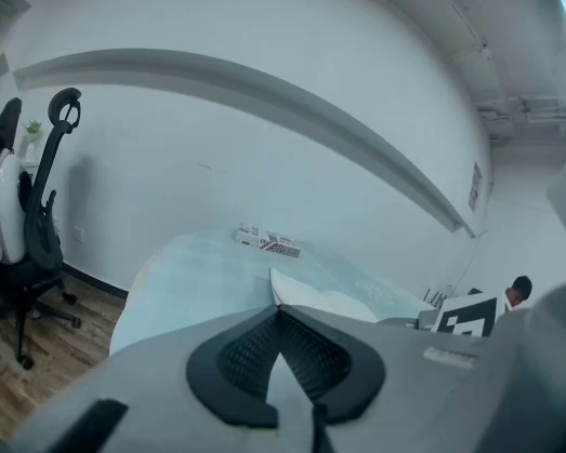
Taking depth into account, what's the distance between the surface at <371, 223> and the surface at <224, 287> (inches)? about 43.9 inches
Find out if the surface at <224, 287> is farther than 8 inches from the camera yes
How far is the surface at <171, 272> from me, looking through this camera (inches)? about 10.7 inches
